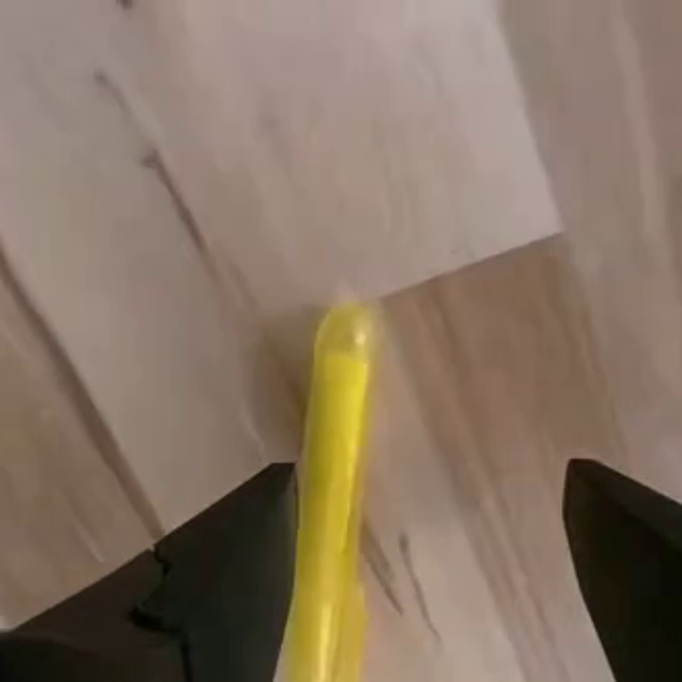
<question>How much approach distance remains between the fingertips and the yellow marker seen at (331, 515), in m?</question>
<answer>~0.014m</answer>
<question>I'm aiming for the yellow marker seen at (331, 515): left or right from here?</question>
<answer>left</answer>
